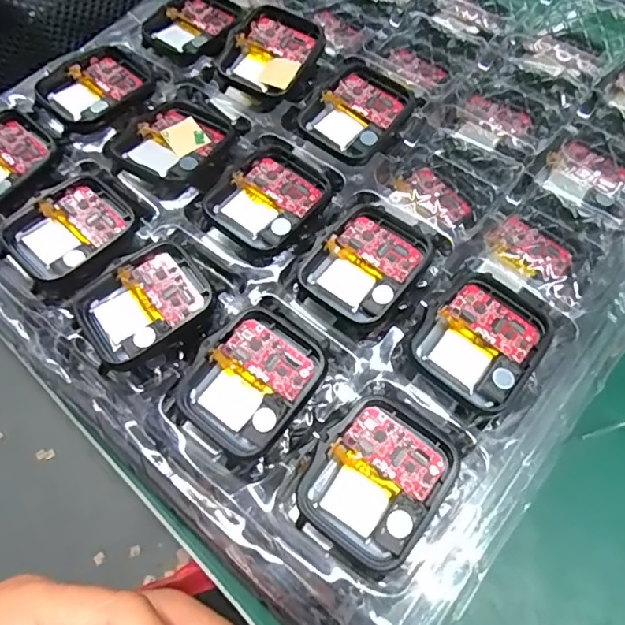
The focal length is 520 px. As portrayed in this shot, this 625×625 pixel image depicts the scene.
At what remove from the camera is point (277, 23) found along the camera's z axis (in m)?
0.235

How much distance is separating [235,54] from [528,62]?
13.3cm

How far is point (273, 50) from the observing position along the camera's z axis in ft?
0.768

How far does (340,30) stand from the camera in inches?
10.01

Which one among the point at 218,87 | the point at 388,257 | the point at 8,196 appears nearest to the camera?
the point at 388,257

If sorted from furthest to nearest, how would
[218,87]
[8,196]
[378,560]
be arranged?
[218,87], [8,196], [378,560]

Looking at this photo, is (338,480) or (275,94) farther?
(275,94)

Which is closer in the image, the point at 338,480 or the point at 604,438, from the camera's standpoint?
the point at 338,480

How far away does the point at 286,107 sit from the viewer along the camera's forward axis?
223 mm

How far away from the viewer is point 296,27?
23.4 cm

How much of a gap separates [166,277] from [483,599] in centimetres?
17.9

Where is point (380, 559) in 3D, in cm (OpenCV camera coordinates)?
(2.0, 7.1, 15.1)

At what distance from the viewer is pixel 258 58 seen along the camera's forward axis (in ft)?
0.768

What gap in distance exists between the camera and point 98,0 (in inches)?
12.38

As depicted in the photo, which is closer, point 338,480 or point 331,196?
point 338,480

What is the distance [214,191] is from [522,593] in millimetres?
203

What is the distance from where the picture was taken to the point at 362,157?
0.209m

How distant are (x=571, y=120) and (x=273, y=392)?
0.170m

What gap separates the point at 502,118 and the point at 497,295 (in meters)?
0.091

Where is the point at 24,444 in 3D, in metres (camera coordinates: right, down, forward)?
(-0.501, 0.231, 0.958)

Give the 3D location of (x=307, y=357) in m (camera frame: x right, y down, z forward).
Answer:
(-0.001, 0.015, 0.172)

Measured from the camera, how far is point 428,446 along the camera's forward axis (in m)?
0.158

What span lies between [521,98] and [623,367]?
0.132 metres
